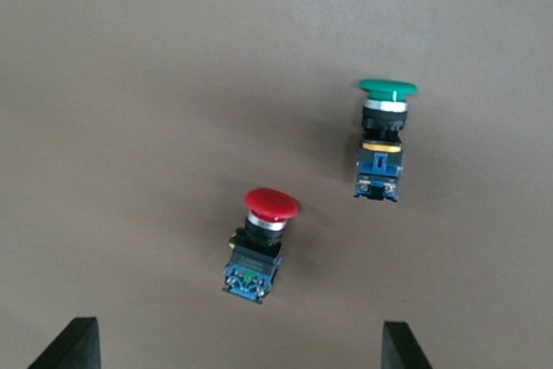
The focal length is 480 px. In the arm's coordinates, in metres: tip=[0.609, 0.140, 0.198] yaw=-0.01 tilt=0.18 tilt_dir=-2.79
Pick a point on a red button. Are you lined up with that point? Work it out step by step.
Red button: at (269, 205)
Spot straight below the gripper: (304, 190)
Offset right in the picture ≈ -0.022 m
Offset up in the picture ≈ -0.005 m
Picture right, in the arm's axes = (cos(yaw), sin(yaw)) = (cos(-0.01), sin(-0.01)) = (1.000, -0.010)
Picture up, in the arm's axes = (-sin(yaw), cos(yaw)) = (0.010, 1.000)
Move = offset right × picture right + offset up × picture up = -0.022 × (1.000, -0.010) + (-0.005) × (0.010, 1.000) = (-0.022, -0.005) m
Goal = tip + move = (0.609, 0.140) + (-0.022, -0.005) = (0.587, 0.135) m
Distance to move = √((-0.022)² + (-0.005)²) = 0.023 m
Lined up (within 0.02 m)? 0.023 ≥ 0.02, so no
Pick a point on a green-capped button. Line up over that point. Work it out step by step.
Green-capped button: at (382, 90)
Spot straight below the gripper: (304, 190)
Offset right in the picture ≈ 0.053 m
Offset up in the picture ≈ 0.075 m
Picture right, in the arm's axes = (cos(yaw), sin(yaw)) = (cos(-0.01), sin(-0.01)) = (1.000, -0.010)
Picture up, in the arm's axes = (-sin(yaw), cos(yaw)) = (0.010, 1.000)
Move = offset right × picture right + offset up × picture up = 0.053 × (1.000, -0.010) + 0.075 × (0.010, 1.000) = (0.054, 0.074) m
Goal = tip + move = (0.609, 0.140) + (0.054, 0.074) = (0.663, 0.214) m
Distance to move = √(0.054² + 0.074²) = 0.092 m
Lined up to begin with (within 0.02 m)? 0.092 ≥ 0.02, so no
